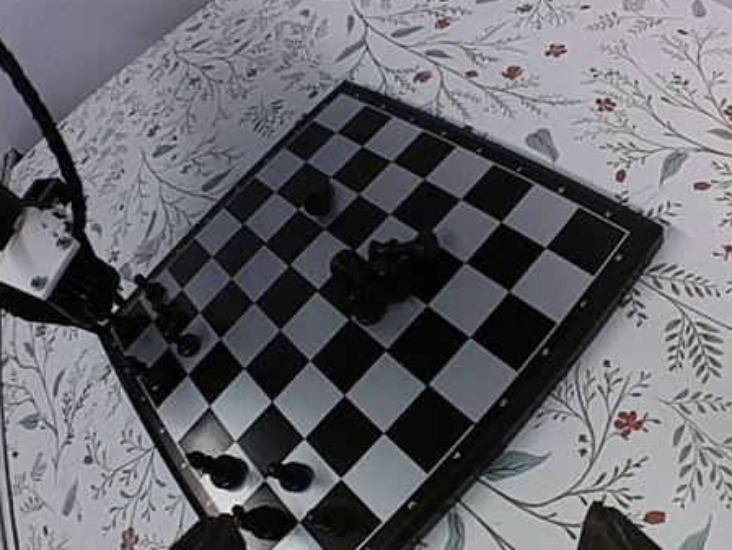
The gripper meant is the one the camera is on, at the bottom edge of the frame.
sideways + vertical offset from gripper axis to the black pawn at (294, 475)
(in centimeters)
5.4 centimeters to the left, 12.3 centimeters down
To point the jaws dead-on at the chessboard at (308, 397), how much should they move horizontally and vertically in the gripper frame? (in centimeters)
5.0 centimeters to the left, 10.3 centimeters down
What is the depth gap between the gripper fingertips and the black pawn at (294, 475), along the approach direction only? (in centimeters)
12.9 centimeters
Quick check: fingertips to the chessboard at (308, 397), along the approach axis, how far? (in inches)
6.6 inches
